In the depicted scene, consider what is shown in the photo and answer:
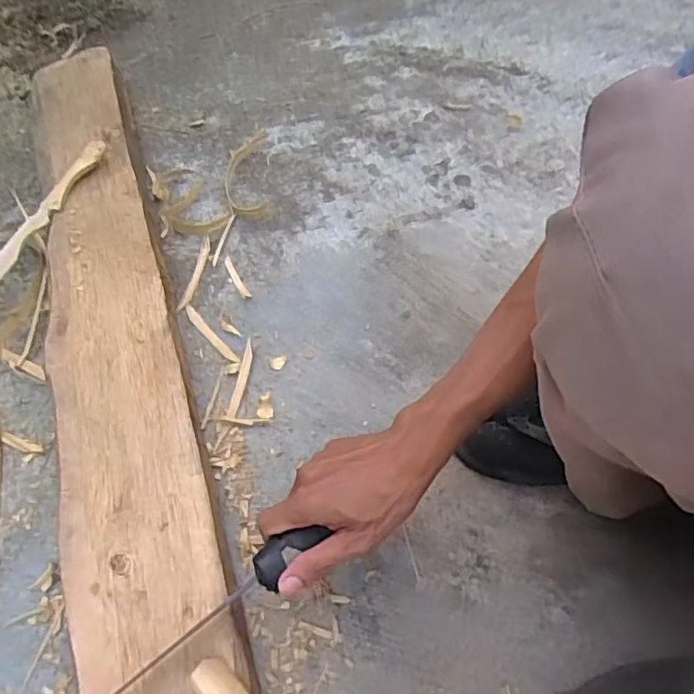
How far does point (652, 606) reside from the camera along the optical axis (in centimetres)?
48.4

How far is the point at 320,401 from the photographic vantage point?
23.12 inches

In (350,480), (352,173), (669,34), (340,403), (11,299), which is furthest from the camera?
(669,34)

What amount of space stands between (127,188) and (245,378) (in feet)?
0.83

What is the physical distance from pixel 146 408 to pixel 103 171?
29.3cm

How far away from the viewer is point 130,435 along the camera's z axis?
51.8 centimetres

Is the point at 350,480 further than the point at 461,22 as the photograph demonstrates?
No

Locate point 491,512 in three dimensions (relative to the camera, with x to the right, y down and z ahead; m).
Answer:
(0.129, 0.147, 0.533)

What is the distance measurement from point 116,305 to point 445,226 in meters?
0.37

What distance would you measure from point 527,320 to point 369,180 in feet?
1.29

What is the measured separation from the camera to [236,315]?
0.63 meters

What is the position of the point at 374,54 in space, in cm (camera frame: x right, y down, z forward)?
(4.1, -42.7, 84.3)

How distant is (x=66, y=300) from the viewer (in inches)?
22.87

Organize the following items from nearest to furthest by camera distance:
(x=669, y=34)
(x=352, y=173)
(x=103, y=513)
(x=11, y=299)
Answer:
(x=103, y=513)
(x=11, y=299)
(x=352, y=173)
(x=669, y=34)

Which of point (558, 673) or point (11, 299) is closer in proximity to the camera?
point (558, 673)

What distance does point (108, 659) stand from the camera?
0.44m

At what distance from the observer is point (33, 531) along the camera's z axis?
53.2cm

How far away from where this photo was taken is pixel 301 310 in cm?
63.8

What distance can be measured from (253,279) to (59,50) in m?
0.52

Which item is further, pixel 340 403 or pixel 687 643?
pixel 340 403

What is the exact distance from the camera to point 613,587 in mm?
495

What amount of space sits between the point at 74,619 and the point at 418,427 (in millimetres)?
294

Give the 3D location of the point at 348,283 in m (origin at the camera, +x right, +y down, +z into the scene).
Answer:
(0.002, -0.071, 0.653)
